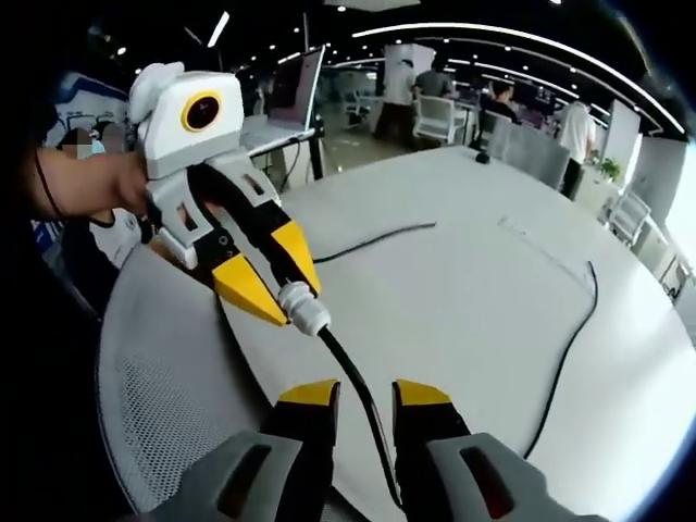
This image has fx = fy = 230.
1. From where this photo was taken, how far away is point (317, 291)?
Roughly 13.5 cm.
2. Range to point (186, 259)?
It's about 10.2 cm away.
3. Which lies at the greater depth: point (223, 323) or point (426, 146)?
Point (426, 146) sits farther back.
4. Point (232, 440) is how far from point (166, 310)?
Looks like 26.3 cm.
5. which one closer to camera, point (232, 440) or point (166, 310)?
Point (232, 440) is nearer the lens.
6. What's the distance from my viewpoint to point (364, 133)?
371.8 cm or so.
